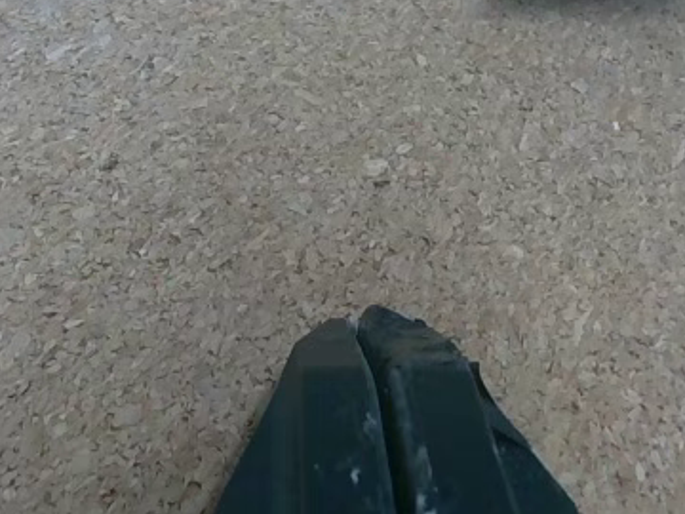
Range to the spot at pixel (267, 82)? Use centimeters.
13.6 cm
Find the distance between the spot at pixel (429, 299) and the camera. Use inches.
4.4 in
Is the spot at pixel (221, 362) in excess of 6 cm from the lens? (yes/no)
yes
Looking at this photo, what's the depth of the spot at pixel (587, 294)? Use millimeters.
117 mm
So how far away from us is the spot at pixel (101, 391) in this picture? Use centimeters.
9.7 cm
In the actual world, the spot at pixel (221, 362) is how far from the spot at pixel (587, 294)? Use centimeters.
5.7 cm
